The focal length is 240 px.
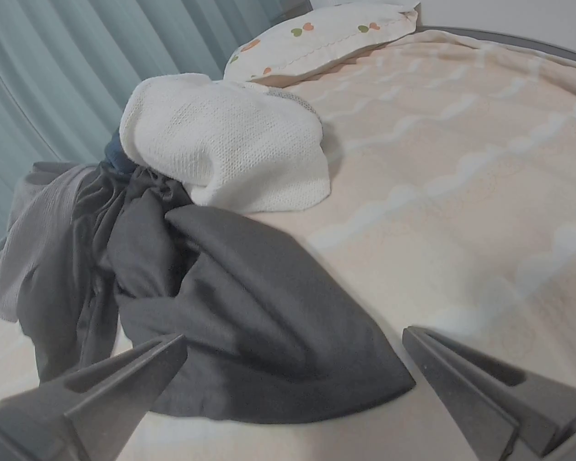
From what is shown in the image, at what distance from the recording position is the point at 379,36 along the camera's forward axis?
34.8cm

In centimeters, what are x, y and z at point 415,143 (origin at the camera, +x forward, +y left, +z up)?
(16.7, -10.2, 6.8)

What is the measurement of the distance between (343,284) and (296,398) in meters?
0.059

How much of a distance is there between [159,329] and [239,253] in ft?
0.221

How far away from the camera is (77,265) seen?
0.569 ft

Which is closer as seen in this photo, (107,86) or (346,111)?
(346,111)

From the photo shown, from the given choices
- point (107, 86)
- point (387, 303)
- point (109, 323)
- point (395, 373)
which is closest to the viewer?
point (395, 373)

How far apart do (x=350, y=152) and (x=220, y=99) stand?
0.112 meters

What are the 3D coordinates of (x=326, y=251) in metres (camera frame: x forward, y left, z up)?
(0.138, -0.023, -0.012)

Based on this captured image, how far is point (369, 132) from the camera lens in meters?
0.200

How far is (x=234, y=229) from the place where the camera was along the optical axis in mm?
143

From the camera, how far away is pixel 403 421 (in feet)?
0.226

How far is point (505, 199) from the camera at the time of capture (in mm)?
106

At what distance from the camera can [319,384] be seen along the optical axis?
89mm

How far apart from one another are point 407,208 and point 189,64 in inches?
54.92

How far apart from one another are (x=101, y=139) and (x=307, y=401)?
1.706m

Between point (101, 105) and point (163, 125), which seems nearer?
point (163, 125)

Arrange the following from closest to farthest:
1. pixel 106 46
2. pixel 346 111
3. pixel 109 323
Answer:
pixel 109 323, pixel 346 111, pixel 106 46

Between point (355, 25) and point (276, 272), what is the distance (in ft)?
1.593

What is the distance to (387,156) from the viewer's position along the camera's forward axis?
0.559 ft

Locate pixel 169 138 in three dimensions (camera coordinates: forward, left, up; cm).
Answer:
(15.3, 8.5, 6.5)

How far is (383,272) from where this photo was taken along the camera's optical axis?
0.114m

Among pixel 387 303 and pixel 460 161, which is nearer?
pixel 387 303
